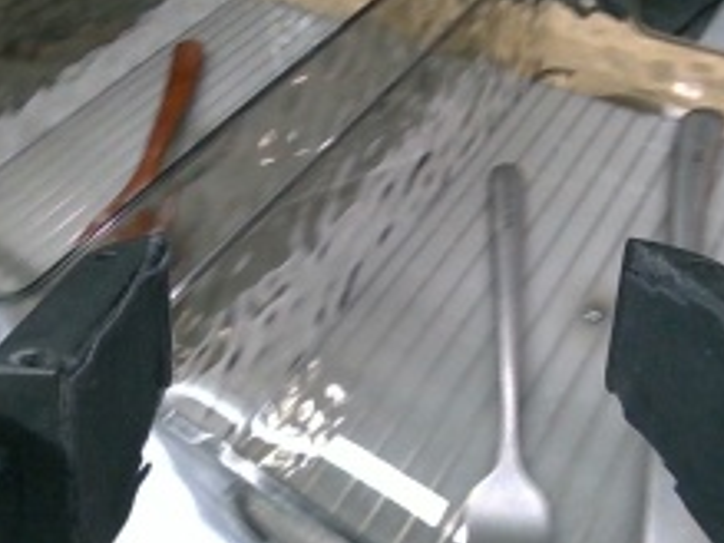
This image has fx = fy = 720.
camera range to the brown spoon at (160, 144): 30.9 centimetres.
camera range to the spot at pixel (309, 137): 25.7 centimetres.
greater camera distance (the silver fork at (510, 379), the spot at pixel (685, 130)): The spot at pixel (685, 130).
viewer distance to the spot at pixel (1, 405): 6.4 centimetres.
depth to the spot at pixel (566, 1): 31.3 centimetres.
